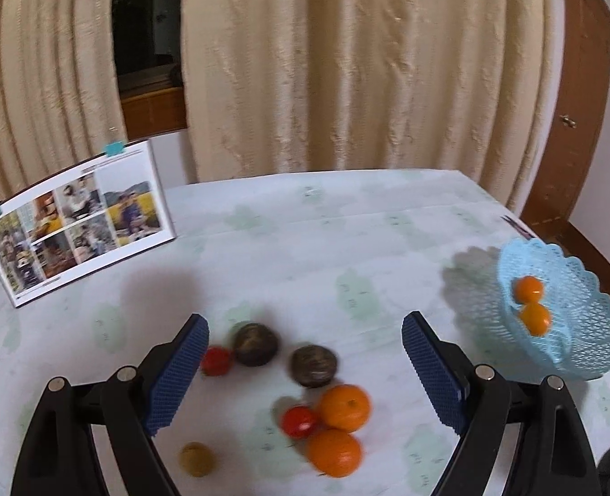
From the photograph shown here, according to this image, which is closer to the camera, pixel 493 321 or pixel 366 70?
pixel 493 321

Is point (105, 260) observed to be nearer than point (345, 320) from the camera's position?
No

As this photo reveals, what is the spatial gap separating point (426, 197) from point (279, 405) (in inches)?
16.42

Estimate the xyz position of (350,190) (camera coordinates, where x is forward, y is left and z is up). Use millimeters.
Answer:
(460, -78, 97)

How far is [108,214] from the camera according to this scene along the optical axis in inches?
11.57

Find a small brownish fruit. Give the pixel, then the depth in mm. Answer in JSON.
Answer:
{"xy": [197, 459], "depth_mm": 141}

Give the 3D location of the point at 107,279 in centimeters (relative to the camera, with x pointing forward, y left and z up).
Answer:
(29.2, 25.6, -4.3)

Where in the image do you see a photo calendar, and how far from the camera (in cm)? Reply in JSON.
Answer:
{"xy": [79, 222], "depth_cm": 27.1}

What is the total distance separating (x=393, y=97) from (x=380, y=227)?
1.339 ft

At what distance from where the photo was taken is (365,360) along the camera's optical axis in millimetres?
232

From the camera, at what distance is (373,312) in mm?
274

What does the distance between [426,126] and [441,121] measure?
53mm

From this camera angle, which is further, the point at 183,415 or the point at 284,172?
the point at 284,172

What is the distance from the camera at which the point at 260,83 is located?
514mm

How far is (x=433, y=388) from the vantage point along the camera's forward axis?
77 mm

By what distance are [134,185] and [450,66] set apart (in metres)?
0.824

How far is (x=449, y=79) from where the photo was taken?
24.10 inches

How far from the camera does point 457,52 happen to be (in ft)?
1.787

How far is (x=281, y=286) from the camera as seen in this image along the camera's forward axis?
300 mm
